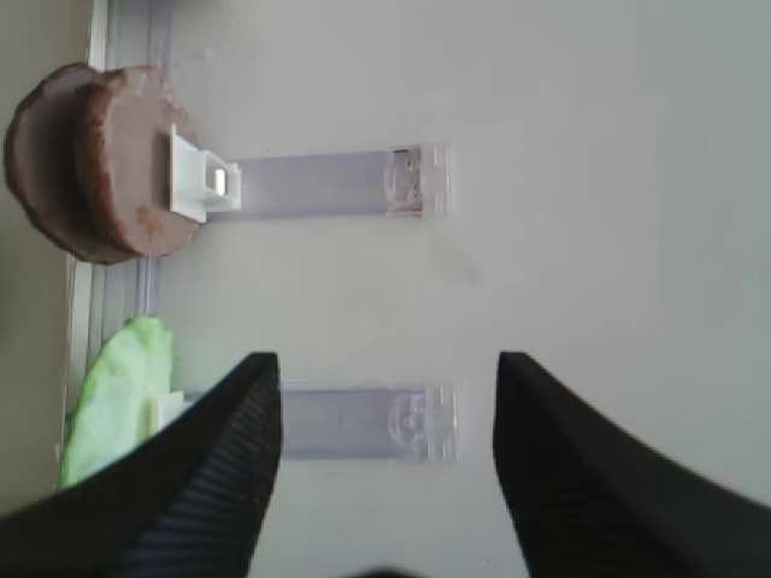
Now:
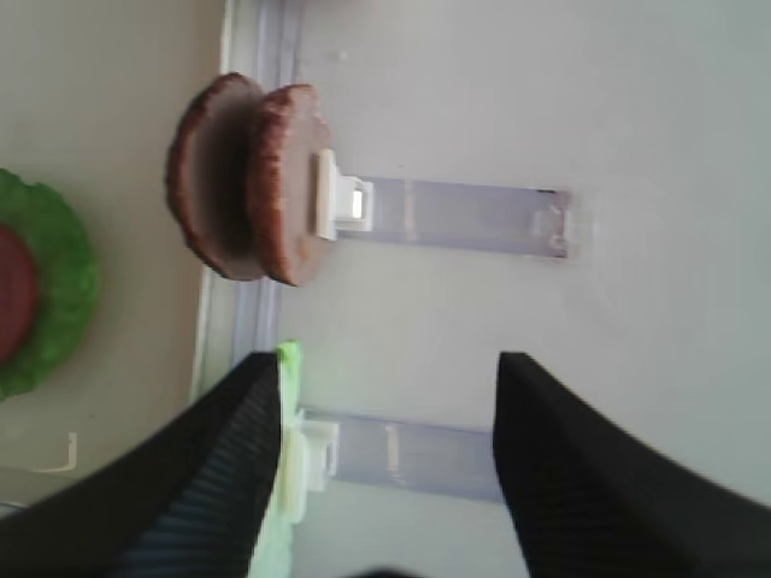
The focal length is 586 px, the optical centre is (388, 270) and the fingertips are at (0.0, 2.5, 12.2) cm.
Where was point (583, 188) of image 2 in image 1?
[433, 144]
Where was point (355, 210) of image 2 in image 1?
[218, 187]
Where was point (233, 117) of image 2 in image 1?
[71, 98]
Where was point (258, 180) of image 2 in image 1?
[84, 146]
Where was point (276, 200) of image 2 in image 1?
[102, 163]
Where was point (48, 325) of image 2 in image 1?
out of view
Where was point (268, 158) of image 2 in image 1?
[92, 123]
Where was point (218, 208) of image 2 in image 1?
[62, 186]
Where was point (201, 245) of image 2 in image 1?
[43, 221]
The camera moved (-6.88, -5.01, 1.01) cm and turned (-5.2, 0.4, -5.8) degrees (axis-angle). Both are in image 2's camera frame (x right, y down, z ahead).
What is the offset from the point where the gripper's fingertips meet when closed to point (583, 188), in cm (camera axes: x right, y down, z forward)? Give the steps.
Same point in image 1: (433, 144)
Lens distortion: small
Without the rotation = (433, 144) rotated by (5.2, -0.4, 5.8) degrees = (445, 92)
Parallax in x = 445 − 583 = -138 px
Pixels from centre = 445 − 388 = 57 px
Depth = (focal length × move right − pixels from centre × move ahead) / parallax = (586 × (-6.88) − 57 × 1.01) / (-138) = (-4031.68 − 57.57) / (-138) = -4089.25 / (-138) = 29.6 cm
Right of the camera = (x − centre x) × depth / focal length = (583 − 388) × 29.6 / 586 = 9.8 cm
Down from the camera = (y − centre y) × depth / focal length = (188 − 270) × 29.6 / 586 = -4.1 cm
Offset = (right, down, depth) − fingertips = (9.8, -4.1, 29.6) − (0.0, 2.5, 12.2) = (9.8, -6.6, 17.4) cm
If I closed now, would that point be between the fingertips? no
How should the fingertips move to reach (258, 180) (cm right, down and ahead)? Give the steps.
Same point in image 1: (84, 146)
Lens distortion: small
Without the rotation = (84, 146) rotated by (5.2, -0.4, 5.8) degrees = (88, 57)
Parallax in x = 88 − 258 = -170 px
Pixels from centre = 88 − 388 = -300 px
Depth = (focal length × move right − pixels from centre × move ahead) / parallax = (586 × (-6.88) − (-300) × 1.01) / (-170) = (-4031.68 − (-303)) / (-170) = -3728.68 / (-170) = 21.9 cm
Right of the camera = (x − centre x) × depth / focal length = (258 − 388) × 21.9 / 586 = -4.9 cm
Down from the camera = (y − centre y) × depth / focal length = (180 − 270) × 21.9 / 586 = -3.4 cm
Offset = (right, down, depth) − fingertips = (-4.9, -3.4, 21.9) − (0.0, 2.5, 12.2) = (-4.9, -5.9, 9.7) cm
If I closed now, would that point be between the fingertips? no
